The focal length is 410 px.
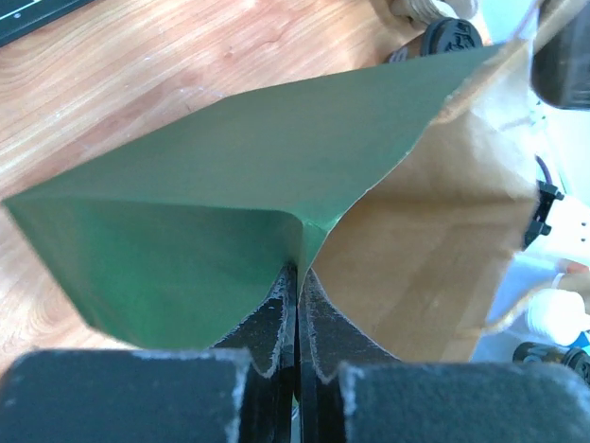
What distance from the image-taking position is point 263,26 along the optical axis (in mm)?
439

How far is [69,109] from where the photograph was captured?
352mm

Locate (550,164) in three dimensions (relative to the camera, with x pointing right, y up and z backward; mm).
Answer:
(478, 107, -751)

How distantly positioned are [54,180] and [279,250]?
26.0 cm

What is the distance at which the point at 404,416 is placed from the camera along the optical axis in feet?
0.100

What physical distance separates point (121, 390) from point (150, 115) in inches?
15.42

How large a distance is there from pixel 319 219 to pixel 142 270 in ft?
0.393

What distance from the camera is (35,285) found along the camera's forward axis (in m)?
0.346

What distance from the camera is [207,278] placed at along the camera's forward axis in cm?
17.5

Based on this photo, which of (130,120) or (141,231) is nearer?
(141,231)

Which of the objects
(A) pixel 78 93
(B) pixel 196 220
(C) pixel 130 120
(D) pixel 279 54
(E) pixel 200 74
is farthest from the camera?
(D) pixel 279 54

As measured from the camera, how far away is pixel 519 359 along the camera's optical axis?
0.696 metres

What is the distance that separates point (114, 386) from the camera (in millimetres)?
32

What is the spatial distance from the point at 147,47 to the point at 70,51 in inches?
2.59

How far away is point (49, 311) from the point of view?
35.2 centimetres

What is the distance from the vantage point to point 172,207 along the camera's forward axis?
0.168 m

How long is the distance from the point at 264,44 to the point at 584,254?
1.386ft

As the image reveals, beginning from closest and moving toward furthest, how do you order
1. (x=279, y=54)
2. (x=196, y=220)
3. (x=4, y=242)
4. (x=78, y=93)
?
(x=196, y=220), (x=4, y=242), (x=78, y=93), (x=279, y=54)

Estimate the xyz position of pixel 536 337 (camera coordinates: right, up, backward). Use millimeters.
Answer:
(433, -208, -717)

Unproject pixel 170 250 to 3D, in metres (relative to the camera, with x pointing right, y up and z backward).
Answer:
(-0.055, -0.013, -0.182)

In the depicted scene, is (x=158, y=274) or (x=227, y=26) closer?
(x=158, y=274)

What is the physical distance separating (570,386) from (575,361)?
2.675 ft
